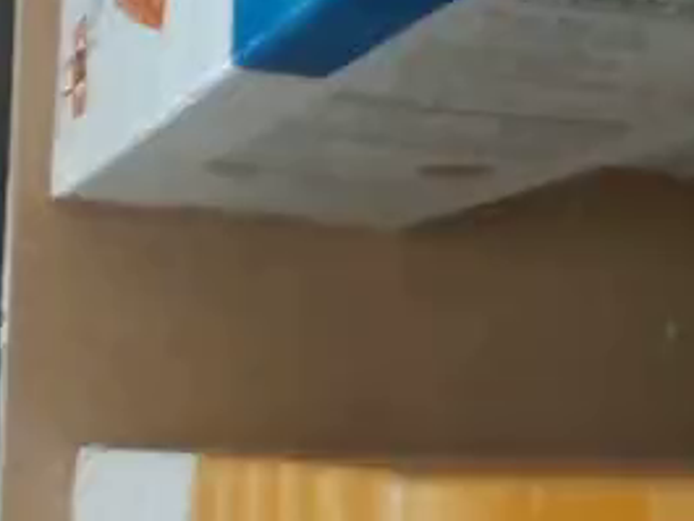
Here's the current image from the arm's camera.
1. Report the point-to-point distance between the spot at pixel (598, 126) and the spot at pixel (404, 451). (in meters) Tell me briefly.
0.131 m or so.
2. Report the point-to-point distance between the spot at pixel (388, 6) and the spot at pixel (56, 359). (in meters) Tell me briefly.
0.168 m or so.
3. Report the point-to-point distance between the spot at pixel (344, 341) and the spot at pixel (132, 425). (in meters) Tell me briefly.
0.048 m or so.
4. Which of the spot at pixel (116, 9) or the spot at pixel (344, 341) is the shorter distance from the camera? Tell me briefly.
The spot at pixel (116, 9) sits closer.
